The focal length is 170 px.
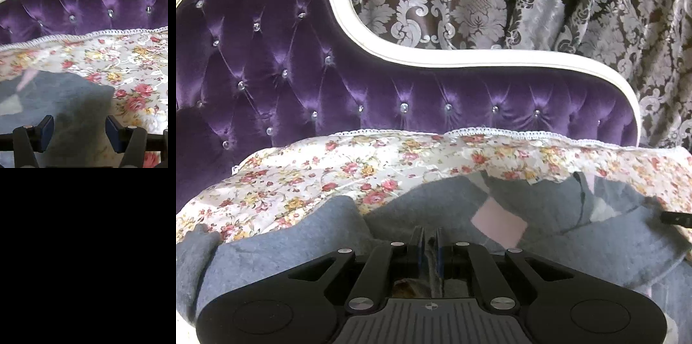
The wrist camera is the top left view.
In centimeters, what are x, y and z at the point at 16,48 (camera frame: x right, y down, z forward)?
(-17.3, -9.2, 41.6)

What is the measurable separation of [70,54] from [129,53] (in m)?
0.110

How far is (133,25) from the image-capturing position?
15.80 inches

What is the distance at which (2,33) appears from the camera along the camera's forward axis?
0.435 meters

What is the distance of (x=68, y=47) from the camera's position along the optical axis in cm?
34.9

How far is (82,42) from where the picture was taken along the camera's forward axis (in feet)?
1.140

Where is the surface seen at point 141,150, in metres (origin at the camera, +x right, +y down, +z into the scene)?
(0.026, 0.030, 0.072)

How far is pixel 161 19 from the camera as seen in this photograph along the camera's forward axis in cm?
39.1

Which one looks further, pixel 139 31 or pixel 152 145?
pixel 139 31

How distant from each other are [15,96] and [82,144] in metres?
0.130

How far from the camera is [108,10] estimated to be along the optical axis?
0.389m

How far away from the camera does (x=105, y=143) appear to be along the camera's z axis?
0.164 meters

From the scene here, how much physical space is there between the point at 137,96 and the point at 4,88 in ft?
0.676

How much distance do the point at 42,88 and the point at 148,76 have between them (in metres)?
0.153

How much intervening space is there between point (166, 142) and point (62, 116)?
0.435 feet

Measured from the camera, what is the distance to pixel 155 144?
0.286 ft

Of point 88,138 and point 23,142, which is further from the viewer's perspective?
point 88,138

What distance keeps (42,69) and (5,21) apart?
227 mm

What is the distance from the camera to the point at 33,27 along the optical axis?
0.419 meters

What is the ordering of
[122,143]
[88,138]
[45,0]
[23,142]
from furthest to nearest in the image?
[45,0] > [88,138] > [122,143] > [23,142]

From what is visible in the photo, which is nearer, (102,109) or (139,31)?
(102,109)

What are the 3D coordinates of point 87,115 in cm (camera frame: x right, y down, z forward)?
(0.4, 3.5, 19.2)

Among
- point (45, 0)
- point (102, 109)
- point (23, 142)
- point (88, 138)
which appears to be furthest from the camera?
point (45, 0)
